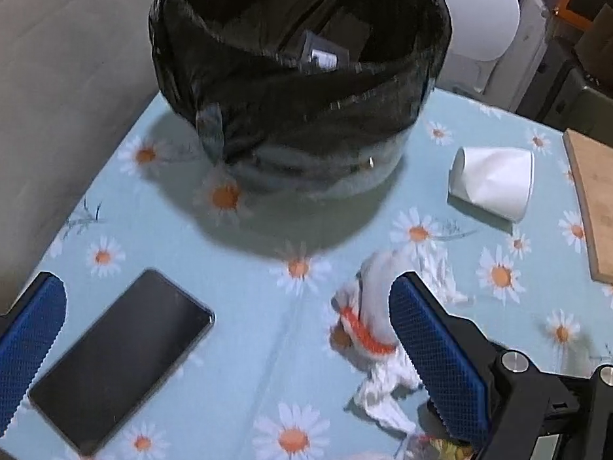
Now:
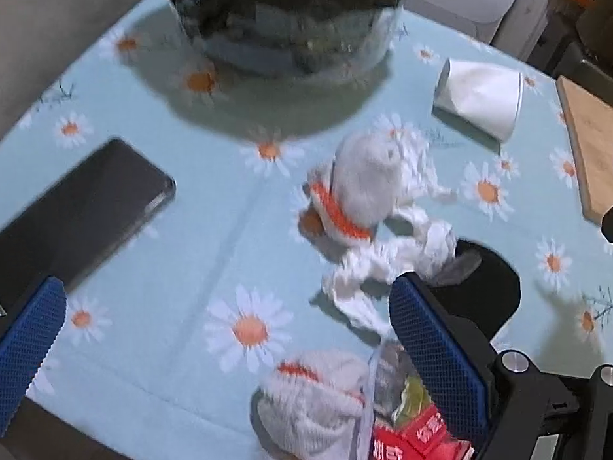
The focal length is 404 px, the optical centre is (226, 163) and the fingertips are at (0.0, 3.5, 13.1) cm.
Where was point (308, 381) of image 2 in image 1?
out of view
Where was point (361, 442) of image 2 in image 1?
out of view
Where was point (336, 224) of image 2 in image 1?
[365, 345]
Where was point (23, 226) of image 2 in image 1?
[74, 360]
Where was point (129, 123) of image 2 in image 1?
[160, 248]
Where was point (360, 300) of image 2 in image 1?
[388, 404]
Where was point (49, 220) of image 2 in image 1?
[98, 355]
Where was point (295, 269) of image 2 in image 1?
[329, 382]
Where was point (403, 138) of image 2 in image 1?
[424, 249]
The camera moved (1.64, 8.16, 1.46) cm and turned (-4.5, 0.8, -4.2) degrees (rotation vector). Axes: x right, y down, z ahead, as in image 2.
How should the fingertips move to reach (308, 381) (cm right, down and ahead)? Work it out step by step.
Same point in image 1: out of view, so can't triangulate
Estimated depth: about 19.2 cm
Right of the camera: about 4.4 cm
Down from the camera: about 11.8 cm
Offset = (right, down, depth) - fingertips = (4.4, 11.8, 19.2) - (0.0, 3.5, 13.1) = (4.4, 8.3, 6.1) cm
Between the fingers? no
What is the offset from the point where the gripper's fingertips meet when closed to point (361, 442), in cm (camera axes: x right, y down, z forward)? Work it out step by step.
Same point in image 1: out of view, so can't triangulate
Estimated depth: about 19.6 cm
Right of the camera: about 8.4 cm
Down from the camera: about 17.3 cm
Offset = (right, down, depth) - fingertips = (8.4, 17.3, 19.6) - (0.0, 3.5, 13.1) = (8.4, 13.8, 6.5) cm
Between the fingers? no
